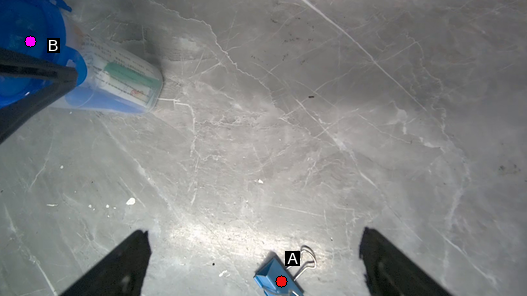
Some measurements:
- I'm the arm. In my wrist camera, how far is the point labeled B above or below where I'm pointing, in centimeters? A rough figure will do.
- Up: 6 centimetres.
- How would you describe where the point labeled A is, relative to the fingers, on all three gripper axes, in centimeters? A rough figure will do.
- Right: 3 centimetres, down: 17 centimetres and forward: 7 centimetres.
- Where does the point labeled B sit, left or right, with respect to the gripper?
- Left.
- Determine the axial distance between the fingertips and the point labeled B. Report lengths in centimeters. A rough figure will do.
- Around 10 centimetres.
